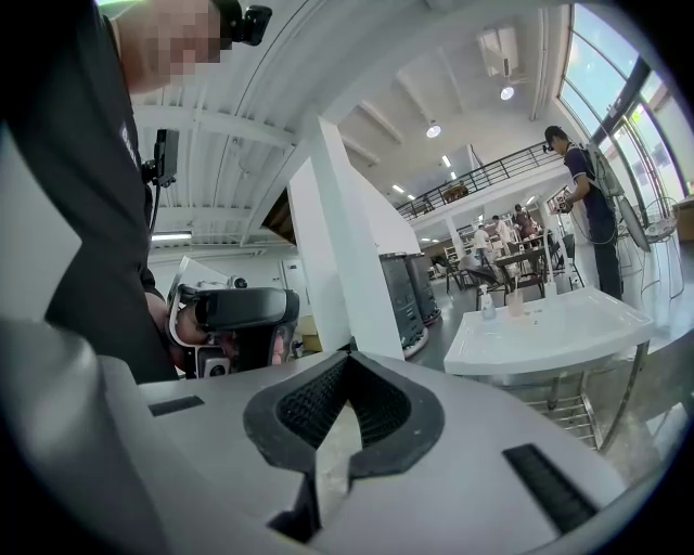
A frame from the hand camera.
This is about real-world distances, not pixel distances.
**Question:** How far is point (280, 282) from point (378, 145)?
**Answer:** 6.41 metres

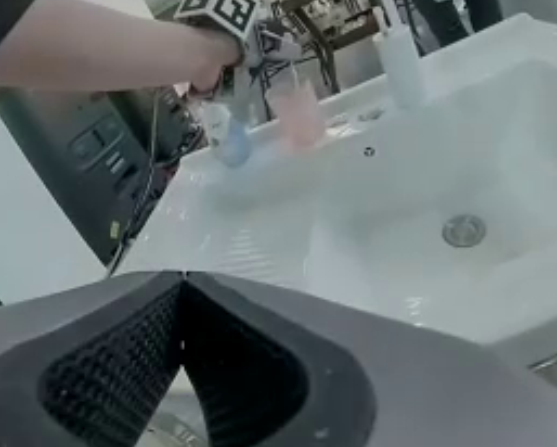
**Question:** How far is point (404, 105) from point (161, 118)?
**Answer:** 1.73 metres

